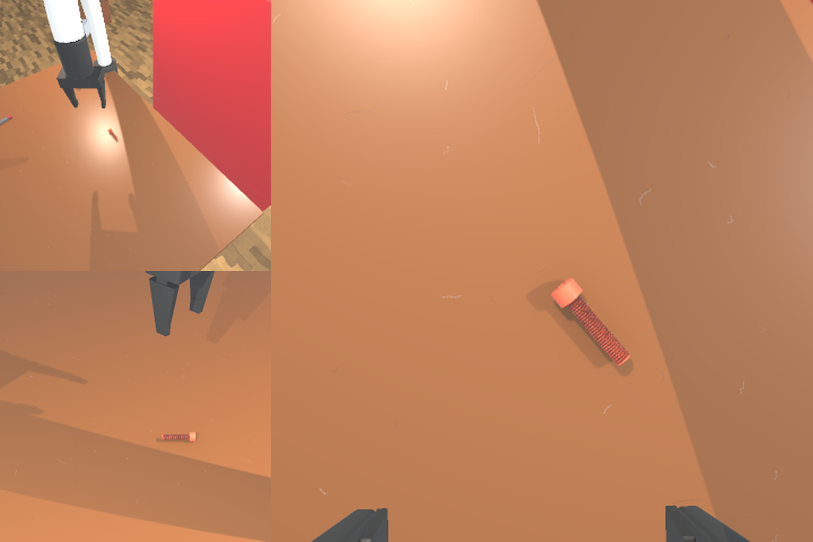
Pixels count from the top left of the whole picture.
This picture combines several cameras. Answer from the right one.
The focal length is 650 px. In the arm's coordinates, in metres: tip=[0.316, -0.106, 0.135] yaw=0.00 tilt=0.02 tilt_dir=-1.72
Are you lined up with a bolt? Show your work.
Bolt: at (590, 319)
Going straight down, the gripper lands at: (525, 385)
Gap right in the picture ≈ 0.028 m
Gap up in the picture ≈ 0.031 m
Picture right, in the arm's axes = (cos(yaw), sin(yaw)) = (cos(0.00), sin(0.00)) = (1.000, 0.000)
Picture up, in the arm's axes = (-sin(yaw), cos(yaw)) = (0.000, 1.000)
Move = gap right × picture right + gap up × picture up = 0.028 × (1.000, 0.000) + 0.031 × (0.000, 1.000) = (0.028, 0.031) m
Target = tip + move = (0.316, -0.106) + (0.028, 0.031) = (0.344, -0.075) m
Distance to move = √(0.028² + 0.031²) = 0.042 m
Lined up (within 0.02 m)? 0.042 ≥ 0.02, so no
